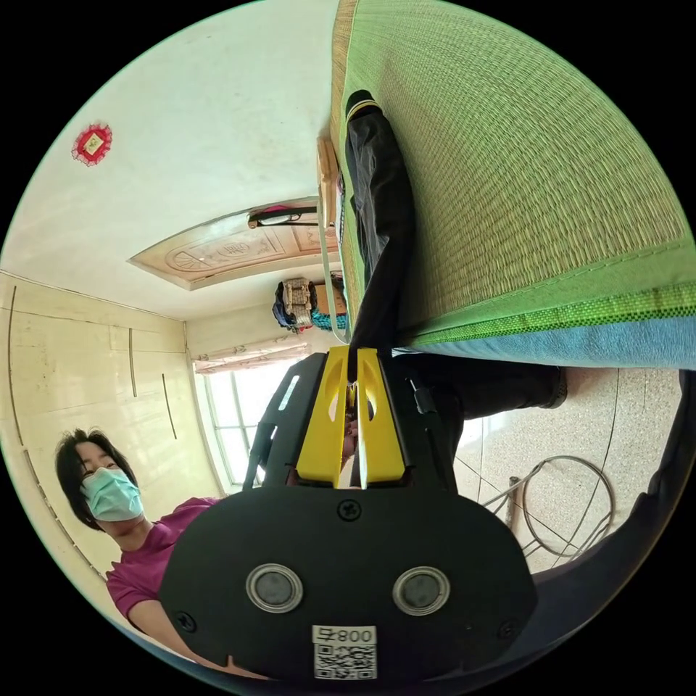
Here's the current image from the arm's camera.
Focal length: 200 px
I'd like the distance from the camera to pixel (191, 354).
The camera is 274.4 centimeters from pixel (191, 354).
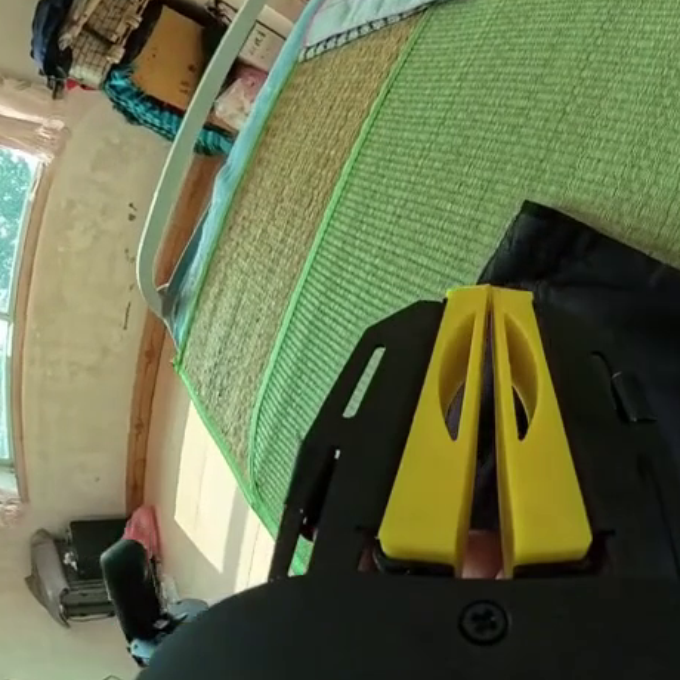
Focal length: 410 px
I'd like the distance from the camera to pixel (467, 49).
The camera is 26.5 centimeters from pixel (467, 49).
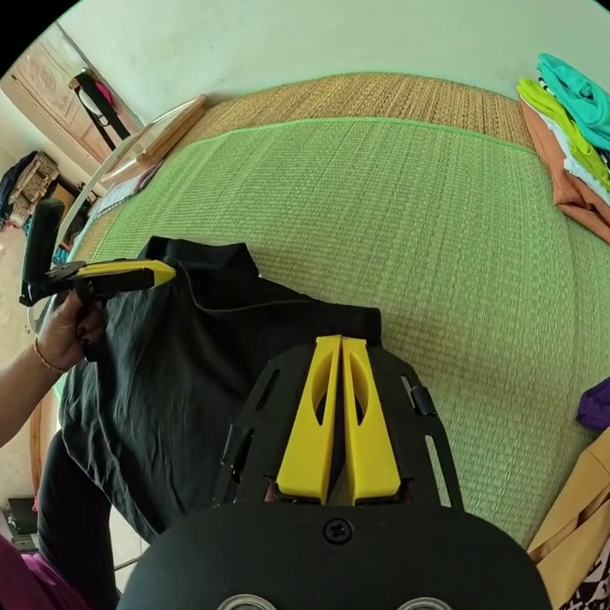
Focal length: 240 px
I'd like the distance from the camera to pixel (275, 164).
The camera is 33.8 centimeters from pixel (275, 164).
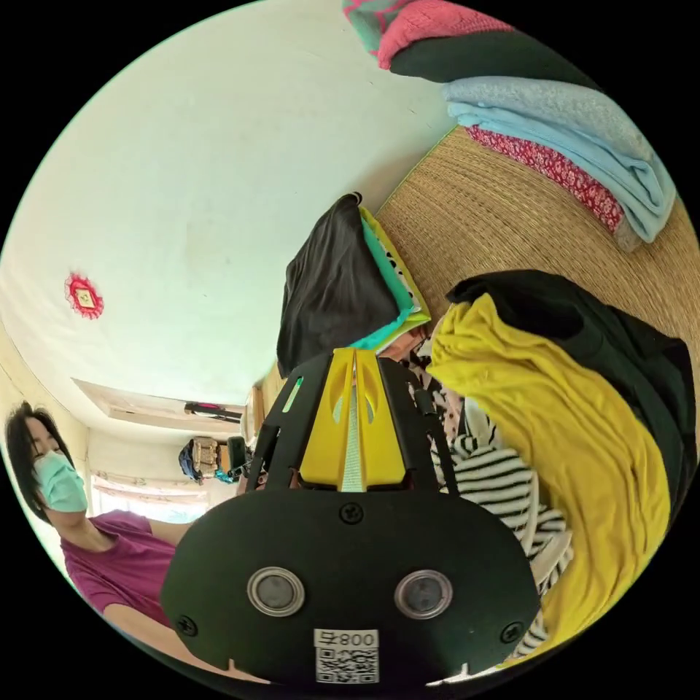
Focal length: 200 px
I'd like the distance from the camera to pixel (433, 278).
The camera is 25.6 centimeters from pixel (433, 278).
